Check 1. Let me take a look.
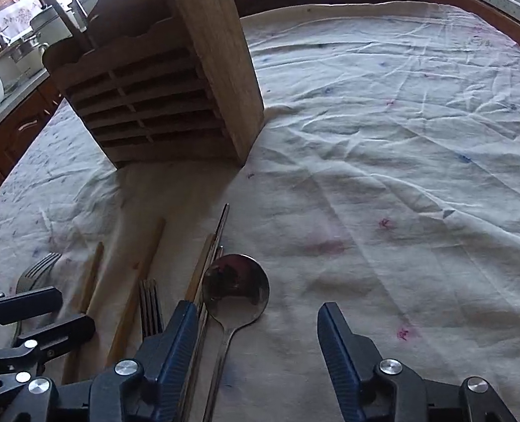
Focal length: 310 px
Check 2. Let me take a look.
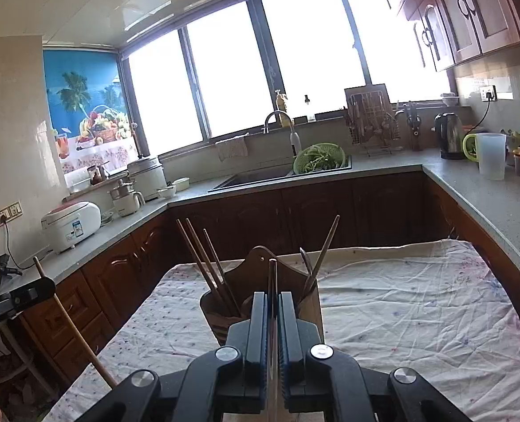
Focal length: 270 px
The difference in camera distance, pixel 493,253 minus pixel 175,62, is -1.592 m.
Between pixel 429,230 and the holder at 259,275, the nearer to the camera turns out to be the holder at 259,275.
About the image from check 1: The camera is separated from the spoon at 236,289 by 0.142 m.
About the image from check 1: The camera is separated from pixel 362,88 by 0.253 m.
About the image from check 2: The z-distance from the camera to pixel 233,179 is 1.774 m.
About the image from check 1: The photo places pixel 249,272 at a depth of 0.145 m.
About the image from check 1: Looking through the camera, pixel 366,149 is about 0.199 m away.
